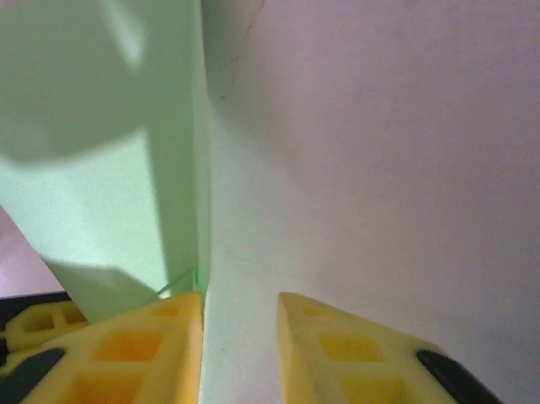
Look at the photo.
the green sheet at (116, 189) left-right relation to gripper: left
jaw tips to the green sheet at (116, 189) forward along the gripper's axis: 0.9 in
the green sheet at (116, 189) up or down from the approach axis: up
